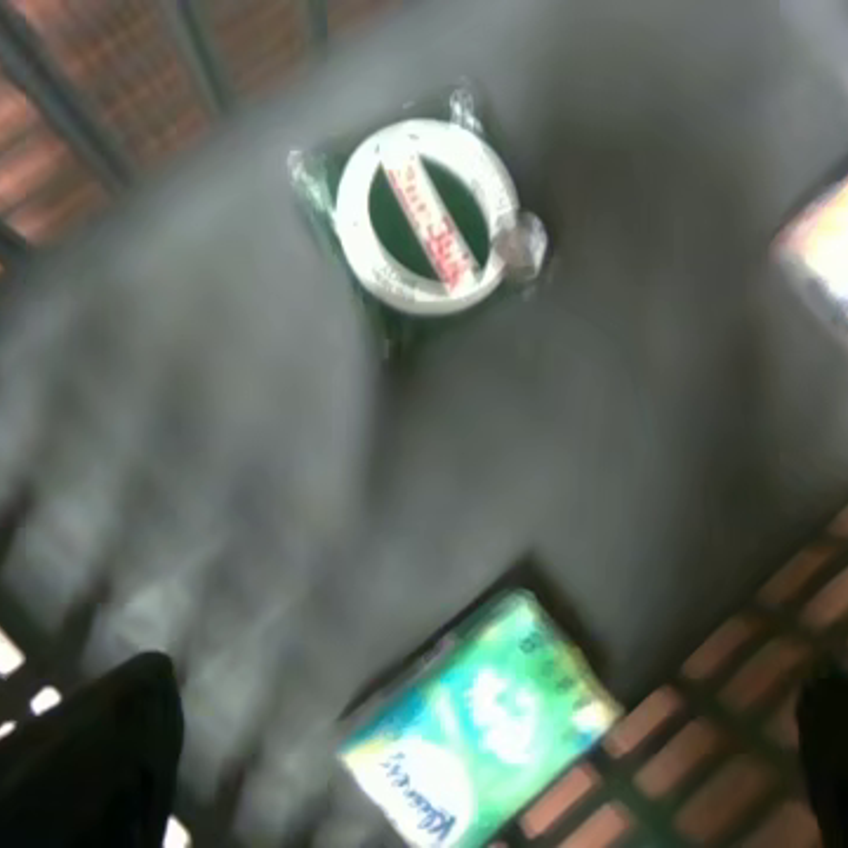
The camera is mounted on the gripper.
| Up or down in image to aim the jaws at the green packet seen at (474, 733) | down |
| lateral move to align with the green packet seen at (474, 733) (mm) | left by 2 |
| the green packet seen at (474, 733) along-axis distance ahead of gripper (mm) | 95 |
